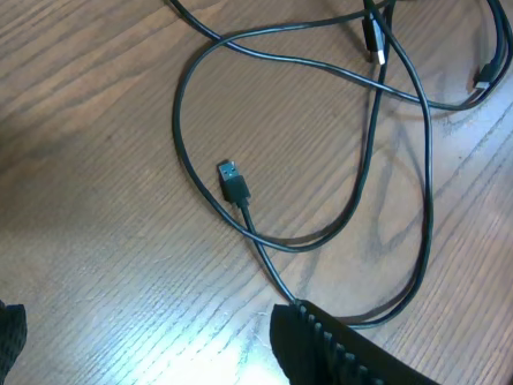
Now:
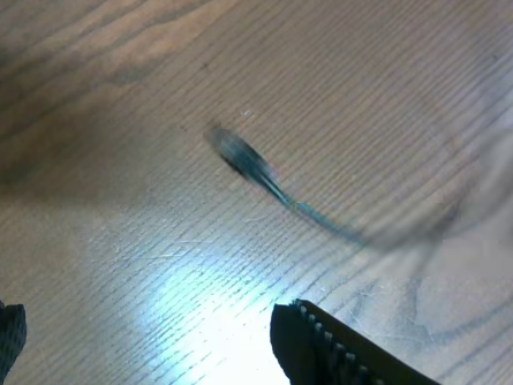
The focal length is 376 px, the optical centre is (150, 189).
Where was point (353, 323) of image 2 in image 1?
[255, 340]
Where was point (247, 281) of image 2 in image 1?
[161, 314]
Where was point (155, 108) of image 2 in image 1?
[69, 175]
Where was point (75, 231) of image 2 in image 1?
[6, 285]
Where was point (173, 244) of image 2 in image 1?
[94, 288]
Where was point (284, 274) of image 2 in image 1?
[192, 304]
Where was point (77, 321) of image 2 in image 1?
[12, 367]
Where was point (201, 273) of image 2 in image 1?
[120, 311]
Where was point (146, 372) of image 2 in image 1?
out of view
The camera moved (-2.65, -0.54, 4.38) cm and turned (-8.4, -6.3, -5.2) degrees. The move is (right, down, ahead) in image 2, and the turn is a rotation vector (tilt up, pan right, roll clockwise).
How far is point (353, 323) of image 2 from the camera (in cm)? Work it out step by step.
Match in image 1: (255, 340)
Lens distortion: small
With the camera's turn undone = (255, 340) rotated by (8.4, 6.3, 5.2) degrees = (283, 294)
Shift in x = 283 - 353 = -70 px
Pixels from centre = 283 - 150 = 133 px
Depth = (focal length * move right - pixels from centre * move ahead) / shift = (376 * (-2.65) - 133 * 4.38) / (-70) = (-996.4 - 582.54) / (-70) = -1578.94 / (-70) = 22.6 cm
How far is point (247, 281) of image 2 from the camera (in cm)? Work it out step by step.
Match in image 1: (161, 314)
Lens distortion: small
With the camera's turn undone = (161, 314) rotated by (8.4, 6.3, 5.2) degrees = (193, 258)
Shift in x = 193 - 247 = -54 px
Pixels from centre = 193 - 150 = 43 px
Depth = (focal length * move right - pixels from centre * move ahead) / shift = (376 * (-2.65) - 43 * 4.38) / (-54) = (-996.4 - 188.34) / (-54) = -1184.74 / (-54) = 21.9 cm
